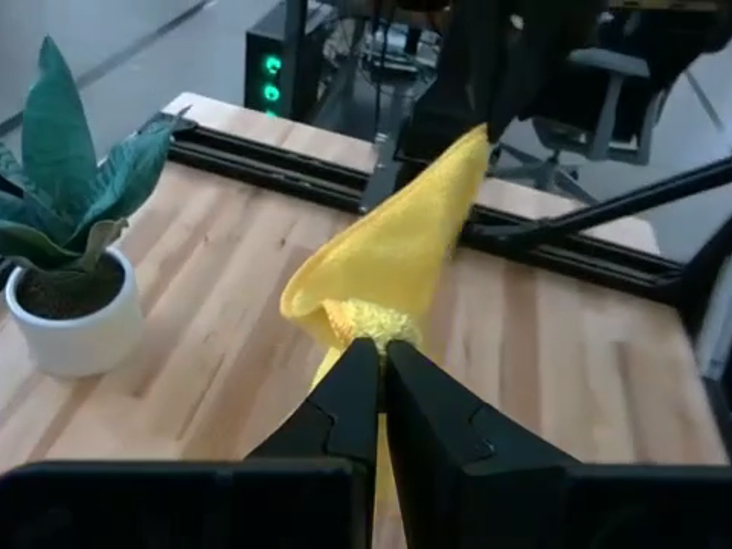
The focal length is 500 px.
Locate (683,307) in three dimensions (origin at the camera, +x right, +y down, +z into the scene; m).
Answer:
(0.396, 0.041, 0.629)

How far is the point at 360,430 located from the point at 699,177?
59.0cm

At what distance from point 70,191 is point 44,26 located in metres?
3.389

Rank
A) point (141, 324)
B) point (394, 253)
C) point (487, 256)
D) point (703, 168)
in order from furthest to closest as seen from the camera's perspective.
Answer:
point (487, 256) > point (703, 168) > point (141, 324) > point (394, 253)

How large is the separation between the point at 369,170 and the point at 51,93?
43.2 centimetres

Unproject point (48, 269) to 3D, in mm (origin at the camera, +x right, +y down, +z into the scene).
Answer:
(-231, -4, 346)

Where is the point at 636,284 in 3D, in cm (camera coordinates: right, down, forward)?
(34.3, 1.3, 64.0)

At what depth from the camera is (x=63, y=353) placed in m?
0.393

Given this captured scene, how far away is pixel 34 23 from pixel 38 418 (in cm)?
348.8

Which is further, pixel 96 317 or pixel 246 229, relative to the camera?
pixel 246 229

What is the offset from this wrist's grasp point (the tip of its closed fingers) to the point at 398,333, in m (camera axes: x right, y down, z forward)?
(0.002, -0.006, 0.005)

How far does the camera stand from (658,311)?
2.082 feet

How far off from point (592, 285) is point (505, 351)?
18.9 cm

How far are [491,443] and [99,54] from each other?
3.424m

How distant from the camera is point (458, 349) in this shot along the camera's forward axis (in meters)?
0.528

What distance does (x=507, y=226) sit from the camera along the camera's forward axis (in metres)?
0.643

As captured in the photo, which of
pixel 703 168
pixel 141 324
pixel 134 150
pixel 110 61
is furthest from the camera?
pixel 110 61

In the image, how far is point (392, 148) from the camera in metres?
0.686

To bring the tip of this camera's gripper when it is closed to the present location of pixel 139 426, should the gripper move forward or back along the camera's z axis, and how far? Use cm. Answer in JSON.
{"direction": "forward", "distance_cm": 29.2}

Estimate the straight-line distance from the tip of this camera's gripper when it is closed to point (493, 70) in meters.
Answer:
0.256

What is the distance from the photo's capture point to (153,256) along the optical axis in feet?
1.763

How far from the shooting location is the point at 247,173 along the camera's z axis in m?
0.660

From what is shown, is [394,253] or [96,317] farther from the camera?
[96,317]

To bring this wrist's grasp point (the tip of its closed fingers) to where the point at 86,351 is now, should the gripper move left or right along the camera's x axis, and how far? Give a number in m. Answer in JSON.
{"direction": "left", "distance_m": 0.239}

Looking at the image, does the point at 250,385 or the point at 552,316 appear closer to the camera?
the point at 250,385

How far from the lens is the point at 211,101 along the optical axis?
0.781 m

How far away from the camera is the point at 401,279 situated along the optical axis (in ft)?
0.444
